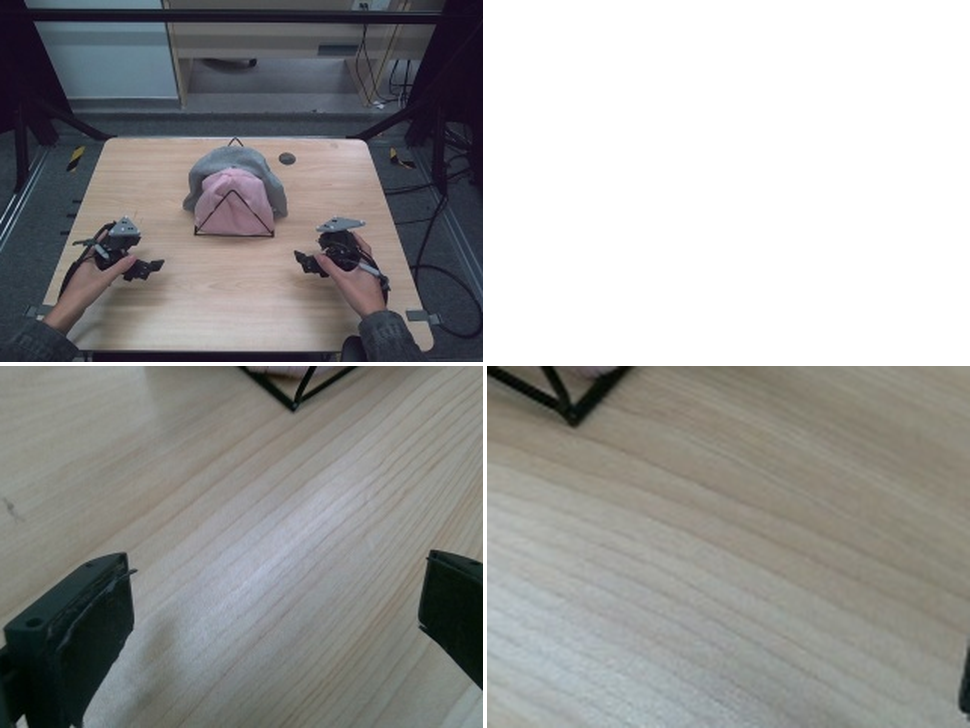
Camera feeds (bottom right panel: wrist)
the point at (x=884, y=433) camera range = 18.2 cm
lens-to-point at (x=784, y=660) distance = 14.8 cm
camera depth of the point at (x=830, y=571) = 16.1 cm
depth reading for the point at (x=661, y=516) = 16.5 cm
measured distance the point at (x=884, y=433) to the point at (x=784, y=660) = 7.4 cm
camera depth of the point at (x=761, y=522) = 16.6 cm
